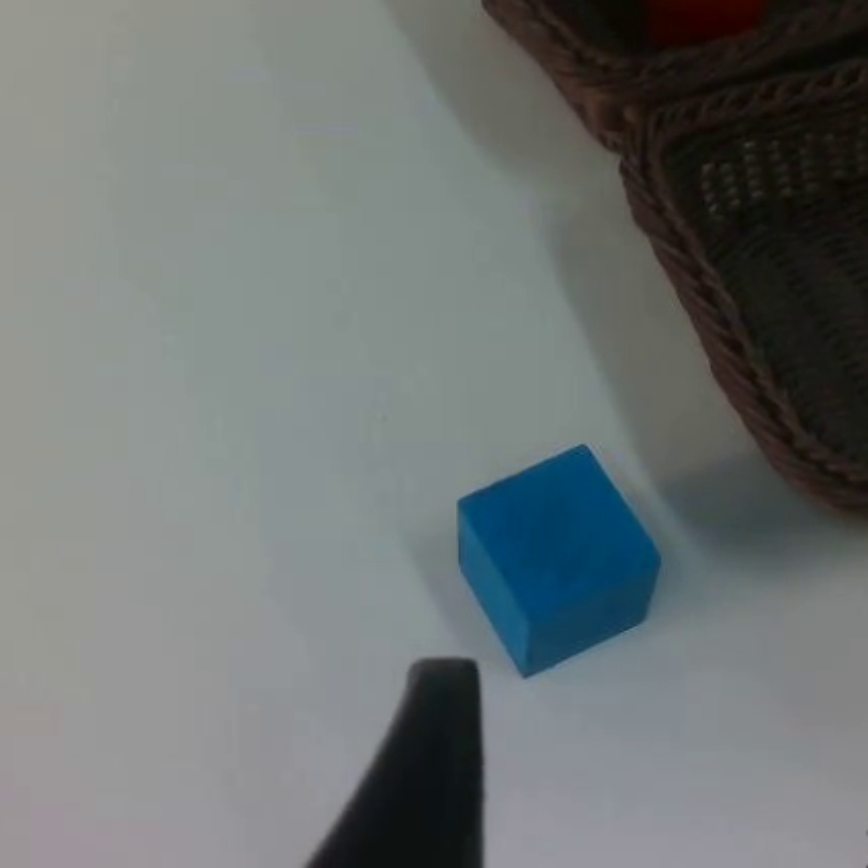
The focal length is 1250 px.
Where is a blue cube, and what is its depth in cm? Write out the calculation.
Pixel: (557, 555)
Opposite edges: (517, 476), (600, 642)
Size in the image = sqrt((600 - 517)^2 + (642 - 476)^2) = 186 px
Actual size ≈ 6.5 cm
Distance from the camera = focal length * actual size / size in the image = 1250 * 6.5 / 186 = 43.7 cm
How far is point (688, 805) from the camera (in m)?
0.404
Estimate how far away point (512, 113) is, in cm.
58.9
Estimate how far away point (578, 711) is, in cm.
42.3
